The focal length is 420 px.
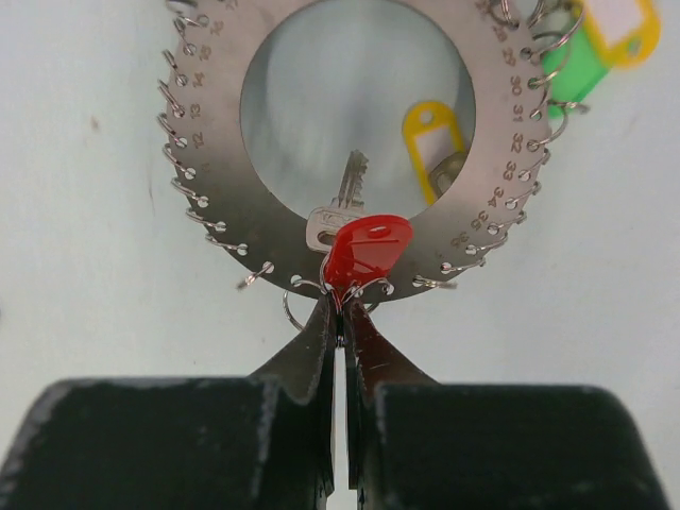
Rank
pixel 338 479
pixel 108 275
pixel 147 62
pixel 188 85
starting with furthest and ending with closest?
pixel 108 275
pixel 147 62
pixel 188 85
pixel 338 479

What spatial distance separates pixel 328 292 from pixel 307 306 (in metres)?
0.060

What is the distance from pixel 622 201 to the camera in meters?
0.176

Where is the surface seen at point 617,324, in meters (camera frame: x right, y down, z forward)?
(0.130, 0.032, 0.196)

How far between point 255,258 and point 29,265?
0.128 metres

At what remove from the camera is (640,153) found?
16.9cm

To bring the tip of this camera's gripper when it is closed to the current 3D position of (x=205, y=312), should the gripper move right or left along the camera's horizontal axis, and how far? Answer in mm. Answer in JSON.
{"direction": "left", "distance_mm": 68}

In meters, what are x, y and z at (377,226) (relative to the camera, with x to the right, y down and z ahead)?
(0.010, -0.010, 0.131)

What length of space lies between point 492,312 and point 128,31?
0.658 feet

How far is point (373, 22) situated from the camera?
0.524ft

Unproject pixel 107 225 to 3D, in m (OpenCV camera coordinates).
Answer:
(-0.112, -0.015, 0.195)

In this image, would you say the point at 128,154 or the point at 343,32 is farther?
the point at 128,154

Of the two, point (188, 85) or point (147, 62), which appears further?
point (147, 62)

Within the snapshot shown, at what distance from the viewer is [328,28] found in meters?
0.161

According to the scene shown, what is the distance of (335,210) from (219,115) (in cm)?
5.5

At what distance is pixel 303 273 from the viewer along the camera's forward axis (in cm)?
16.9

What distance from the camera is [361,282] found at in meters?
0.149

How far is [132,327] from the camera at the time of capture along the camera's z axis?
0.701 feet

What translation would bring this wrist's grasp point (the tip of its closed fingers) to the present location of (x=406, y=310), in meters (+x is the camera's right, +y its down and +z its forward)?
(0.031, 0.009, 0.051)

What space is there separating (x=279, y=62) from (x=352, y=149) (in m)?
0.045

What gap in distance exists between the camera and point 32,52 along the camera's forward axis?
17.3 centimetres

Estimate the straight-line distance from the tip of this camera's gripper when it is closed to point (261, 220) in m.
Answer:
0.047

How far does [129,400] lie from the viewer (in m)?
0.034

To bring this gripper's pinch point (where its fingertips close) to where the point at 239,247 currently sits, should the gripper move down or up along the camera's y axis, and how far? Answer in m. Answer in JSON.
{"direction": "up", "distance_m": 0.021}

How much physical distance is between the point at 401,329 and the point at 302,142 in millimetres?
100

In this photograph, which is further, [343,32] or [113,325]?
[113,325]

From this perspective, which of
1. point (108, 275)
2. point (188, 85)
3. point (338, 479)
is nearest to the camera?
point (338, 479)
